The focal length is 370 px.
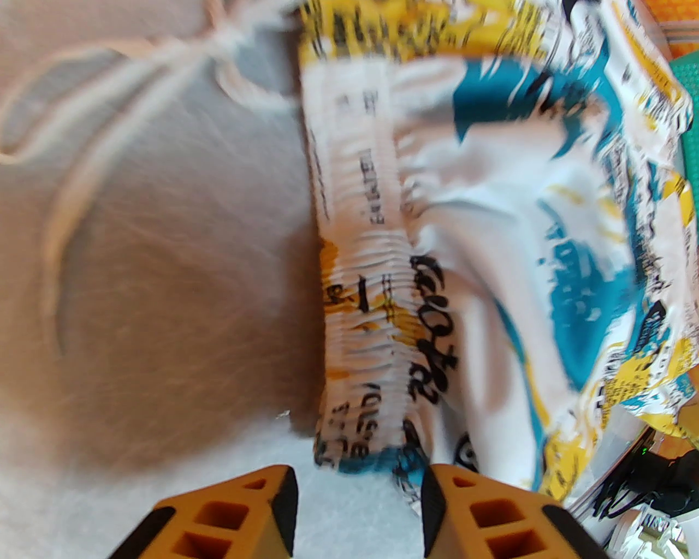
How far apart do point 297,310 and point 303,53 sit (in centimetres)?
7.5

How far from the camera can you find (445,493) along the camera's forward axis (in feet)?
0.23

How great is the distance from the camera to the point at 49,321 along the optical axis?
7.2cm

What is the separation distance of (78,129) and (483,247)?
0.12 metres

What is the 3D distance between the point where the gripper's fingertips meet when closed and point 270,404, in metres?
0.03

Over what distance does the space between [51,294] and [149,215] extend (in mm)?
36

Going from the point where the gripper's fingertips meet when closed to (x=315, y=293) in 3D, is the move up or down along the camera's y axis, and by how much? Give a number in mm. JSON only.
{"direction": "up", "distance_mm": 45}

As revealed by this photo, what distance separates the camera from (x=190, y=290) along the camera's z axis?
0.09 metres

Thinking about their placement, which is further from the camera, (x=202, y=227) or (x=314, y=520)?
(x=314, y=520)

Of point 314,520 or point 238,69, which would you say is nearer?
point 238,69

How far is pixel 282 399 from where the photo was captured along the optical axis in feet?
0.35

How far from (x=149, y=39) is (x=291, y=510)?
0.437 feet

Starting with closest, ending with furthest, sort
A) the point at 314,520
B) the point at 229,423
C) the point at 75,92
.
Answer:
1. the point at 75,92
2. the point at 229,423
3. the point at 314,520

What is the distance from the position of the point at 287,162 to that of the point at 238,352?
2.15 inches

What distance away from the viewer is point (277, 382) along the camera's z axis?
107 millimetres

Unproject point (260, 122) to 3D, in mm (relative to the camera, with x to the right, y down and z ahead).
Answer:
(-24, -46, 90)

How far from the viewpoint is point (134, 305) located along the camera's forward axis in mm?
83

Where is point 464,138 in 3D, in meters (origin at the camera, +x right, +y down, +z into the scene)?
(0.034, -0.045, 0.097)

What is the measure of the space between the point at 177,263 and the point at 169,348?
2.3 cm

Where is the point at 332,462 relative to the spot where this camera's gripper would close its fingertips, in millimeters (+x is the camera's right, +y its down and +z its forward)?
(0, 6, 10)

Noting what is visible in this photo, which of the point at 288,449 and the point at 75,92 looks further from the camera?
the point at 288,449

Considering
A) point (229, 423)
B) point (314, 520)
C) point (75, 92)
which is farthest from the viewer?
point (314, 520)

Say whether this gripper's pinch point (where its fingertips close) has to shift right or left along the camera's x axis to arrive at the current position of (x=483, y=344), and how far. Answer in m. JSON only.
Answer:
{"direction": "right", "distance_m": 0.042}

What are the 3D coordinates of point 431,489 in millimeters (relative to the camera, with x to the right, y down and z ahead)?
(20, 48, 77)

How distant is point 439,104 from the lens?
0.10 m

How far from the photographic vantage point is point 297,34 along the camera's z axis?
88mm

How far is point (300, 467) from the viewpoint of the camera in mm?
116
